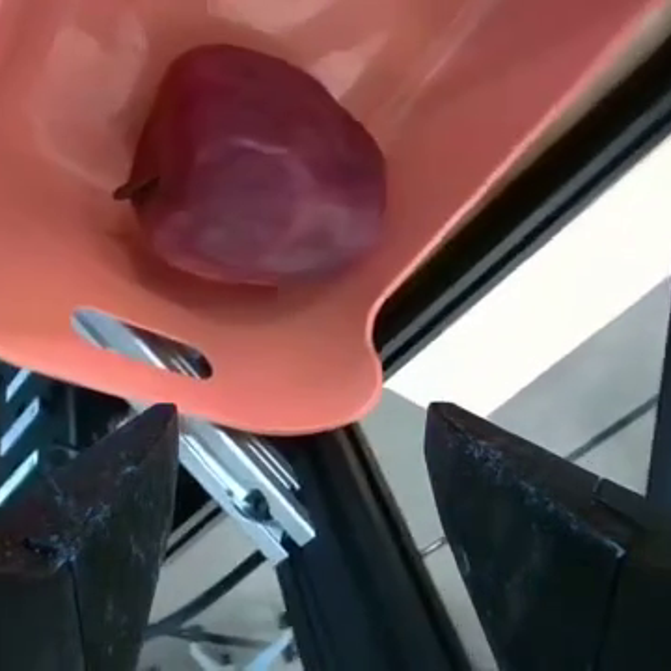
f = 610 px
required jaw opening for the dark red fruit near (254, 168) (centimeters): 7.7
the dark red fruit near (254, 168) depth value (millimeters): 161
